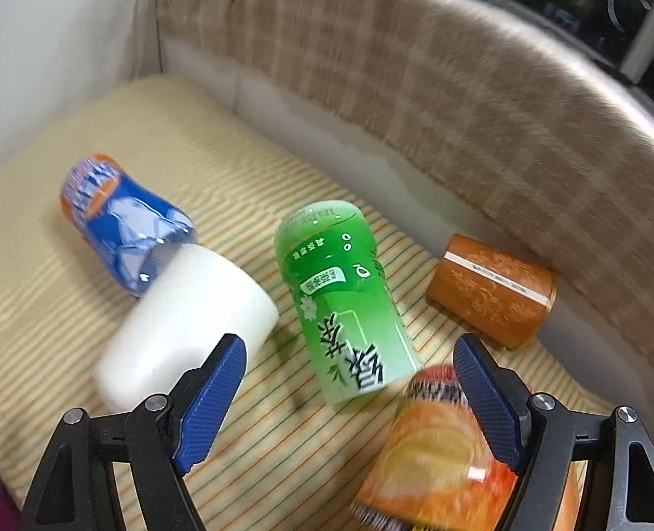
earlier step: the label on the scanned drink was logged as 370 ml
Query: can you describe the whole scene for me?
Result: a black gripper with blue pads reaches over a striped fabric surface with several items lying on it. there's a blue bottle, a white cylinder, a green container with chinese writing, an orange-brown patterned cylinder and an orange packet. a brown checked fabric edge runs along the back.
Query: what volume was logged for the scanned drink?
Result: 370 ml
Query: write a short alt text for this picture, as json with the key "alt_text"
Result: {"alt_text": "a gripper with two jaws over a few drink containers and a snack packet on a striped cushioned surface"}
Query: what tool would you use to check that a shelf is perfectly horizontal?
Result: a spirit level
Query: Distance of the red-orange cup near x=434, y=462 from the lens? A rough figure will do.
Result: about 12 cm
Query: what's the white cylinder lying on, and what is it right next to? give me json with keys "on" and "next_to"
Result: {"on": "striped fabric", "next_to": "blue labelled bottle"}
